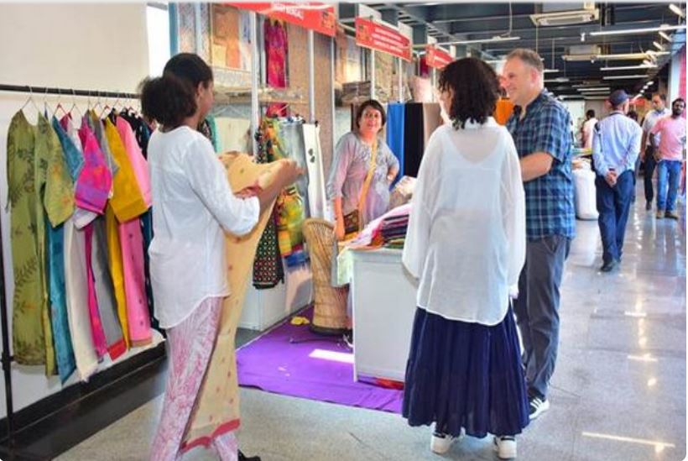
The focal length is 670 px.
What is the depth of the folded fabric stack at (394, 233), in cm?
324.8
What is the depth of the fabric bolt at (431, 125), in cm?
480.5
